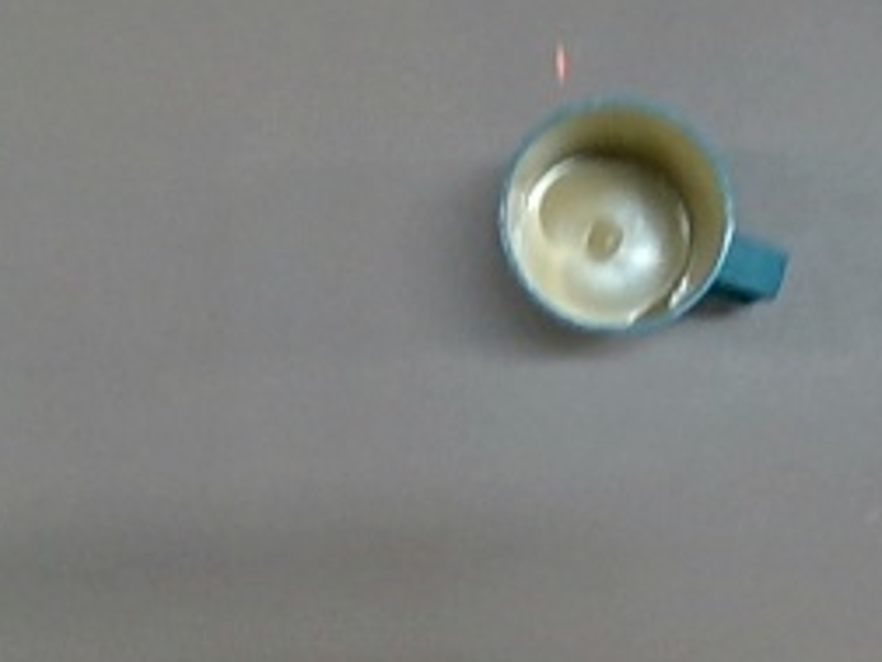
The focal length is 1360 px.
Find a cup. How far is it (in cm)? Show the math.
Pixel: (621, 239)
Opposite edges: (502, 244), (729, 187)
Size in the image = √((729 − 502)² + (244 − 187)²) = 234 px
True size ≈ 9.3 cm
Distance = focal length × true size ÷ size in the image = 1360 × 9.3 ÷ 234 = 54.1 cm
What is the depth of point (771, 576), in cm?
57.9
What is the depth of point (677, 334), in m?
0.58
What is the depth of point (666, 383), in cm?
57.6
